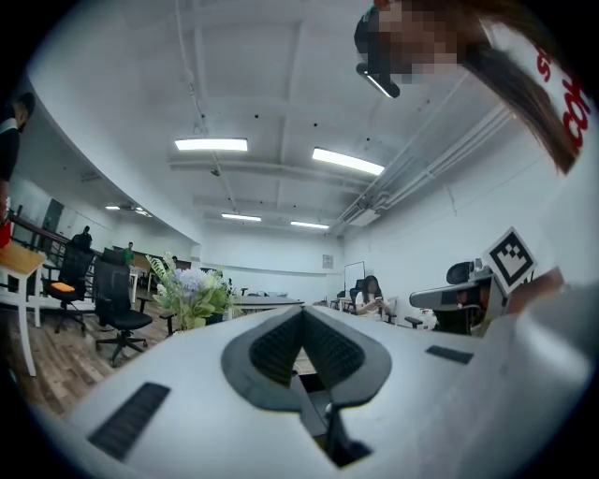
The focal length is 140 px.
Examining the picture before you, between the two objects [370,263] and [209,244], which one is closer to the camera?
[370,263]

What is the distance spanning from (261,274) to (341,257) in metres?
3.21

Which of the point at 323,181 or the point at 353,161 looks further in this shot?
the point at 323,181

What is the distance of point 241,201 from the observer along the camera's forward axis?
13.771 feet

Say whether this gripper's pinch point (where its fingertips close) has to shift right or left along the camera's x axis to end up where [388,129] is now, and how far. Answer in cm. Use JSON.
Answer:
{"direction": "right", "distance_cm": 161.2}

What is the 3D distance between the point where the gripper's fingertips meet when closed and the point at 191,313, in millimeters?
279

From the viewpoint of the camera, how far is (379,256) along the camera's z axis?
3675 millimetres

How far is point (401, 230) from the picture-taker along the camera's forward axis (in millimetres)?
3025

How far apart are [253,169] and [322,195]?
1.96m

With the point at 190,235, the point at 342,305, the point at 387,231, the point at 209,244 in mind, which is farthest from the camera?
the point at 209,244

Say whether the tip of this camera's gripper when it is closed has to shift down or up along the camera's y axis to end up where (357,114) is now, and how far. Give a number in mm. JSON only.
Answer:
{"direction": "up", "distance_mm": 2146}

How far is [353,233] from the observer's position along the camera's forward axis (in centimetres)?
512.9

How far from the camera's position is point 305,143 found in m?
2.48

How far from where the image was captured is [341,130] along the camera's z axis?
2156 mm

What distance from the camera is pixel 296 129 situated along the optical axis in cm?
220.3

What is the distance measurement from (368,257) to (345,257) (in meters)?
1.36

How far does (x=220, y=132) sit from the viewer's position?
7.014 ft

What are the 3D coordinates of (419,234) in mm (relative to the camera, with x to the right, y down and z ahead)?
(2575, -95, 2525)

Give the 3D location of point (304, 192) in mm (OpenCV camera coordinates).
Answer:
(115, -1286, 3786)

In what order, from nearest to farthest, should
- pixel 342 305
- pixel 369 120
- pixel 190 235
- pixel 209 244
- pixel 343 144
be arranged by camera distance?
pixel 369 120
pixel 343 144
pixel 342 305
pixel 190 235
pixel 209 244

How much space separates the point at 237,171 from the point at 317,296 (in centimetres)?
483.3

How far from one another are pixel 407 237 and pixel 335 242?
122.76 inches

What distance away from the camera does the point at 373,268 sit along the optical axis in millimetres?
3830

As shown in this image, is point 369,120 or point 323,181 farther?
point 323,181

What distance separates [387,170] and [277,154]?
8.186 feet

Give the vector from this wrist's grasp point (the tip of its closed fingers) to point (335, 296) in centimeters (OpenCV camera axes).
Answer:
(137.6, 221.7, 516.0)

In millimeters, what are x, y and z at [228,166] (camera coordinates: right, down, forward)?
(-1616, -1646, 2790)
